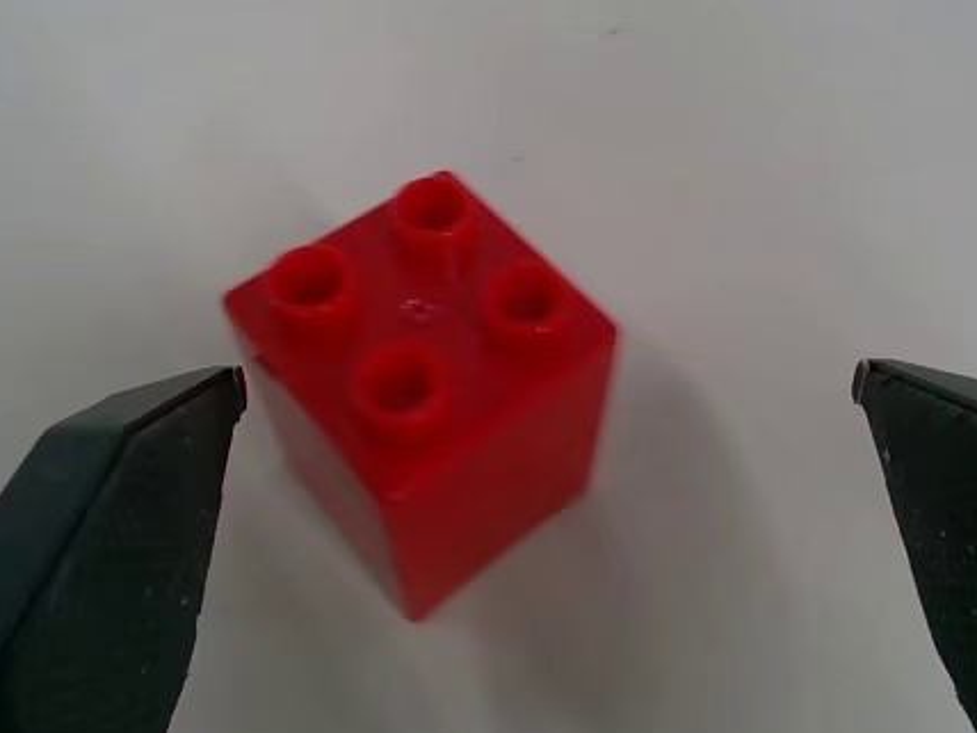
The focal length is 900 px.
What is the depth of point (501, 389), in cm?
10.1
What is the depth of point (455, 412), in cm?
10.0
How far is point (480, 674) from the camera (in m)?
0.120
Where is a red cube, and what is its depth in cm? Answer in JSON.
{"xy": [430, 373], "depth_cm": 9.8}
